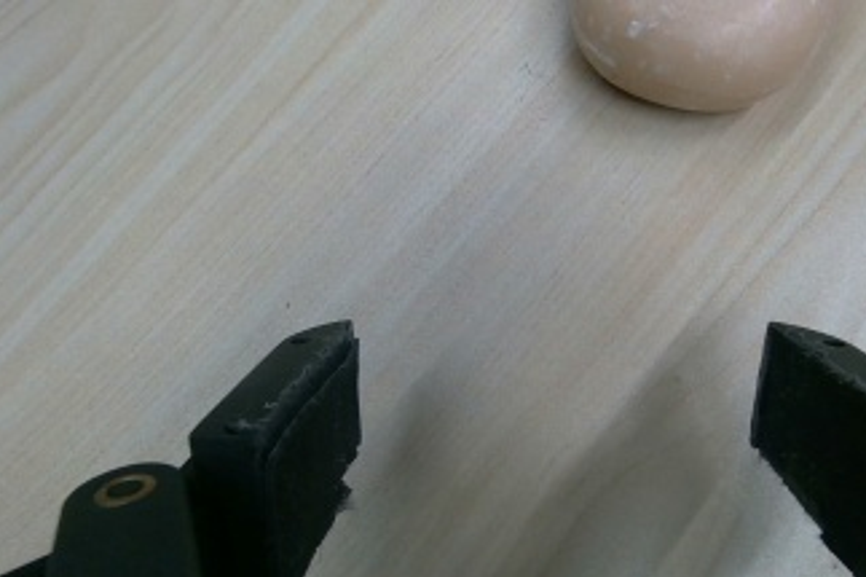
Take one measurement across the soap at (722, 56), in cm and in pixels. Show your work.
Actual size ≈ 4.4 cm
Opposite edges: (583, 56), (805, 56)
Size in pixels = 805 - 583 = 222 px
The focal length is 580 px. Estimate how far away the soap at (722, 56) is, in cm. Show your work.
Distance from the camera = focal length × actual size / size in pixels = 580 × 4.4 / 222 = 11.5 cm
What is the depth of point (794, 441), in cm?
8.6
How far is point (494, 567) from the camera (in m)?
0.116
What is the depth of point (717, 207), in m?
0.128
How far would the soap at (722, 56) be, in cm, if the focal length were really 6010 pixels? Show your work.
Distance from the camera = focal length × actual size / size in pixels = 6010 × 4.4 / 222 = 119.1 cm
